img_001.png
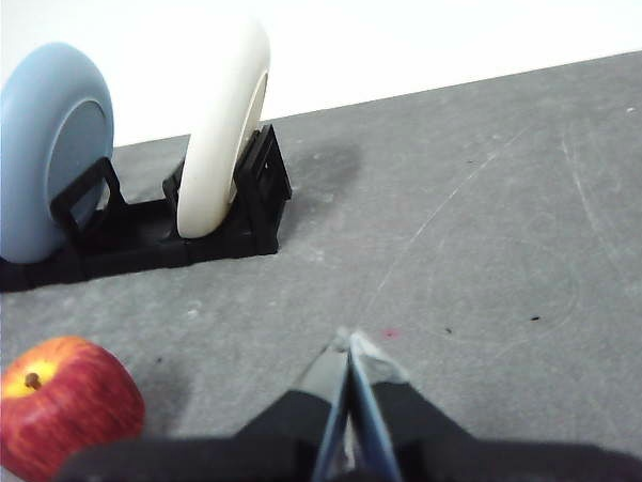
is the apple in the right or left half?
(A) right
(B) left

B

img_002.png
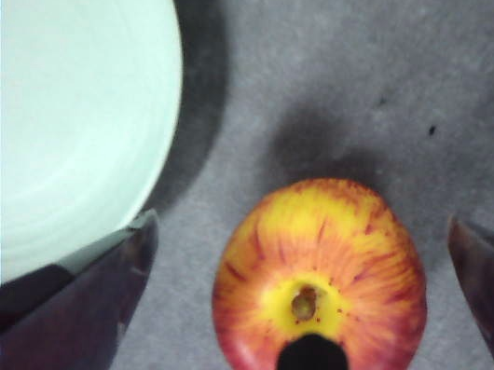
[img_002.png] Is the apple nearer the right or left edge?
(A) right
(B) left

A

